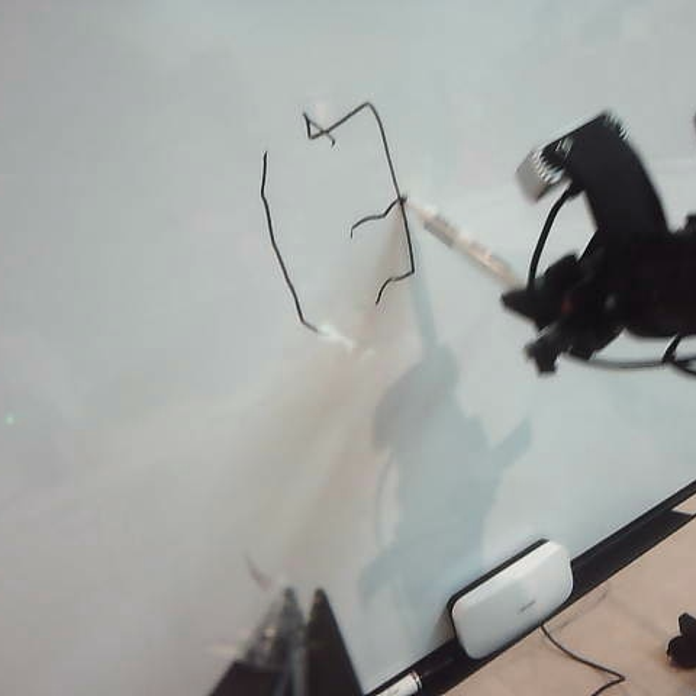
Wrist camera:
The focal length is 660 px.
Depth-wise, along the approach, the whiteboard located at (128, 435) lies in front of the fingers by 29 cm.
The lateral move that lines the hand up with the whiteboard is 15 cm left.
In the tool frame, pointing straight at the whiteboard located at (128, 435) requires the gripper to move down.
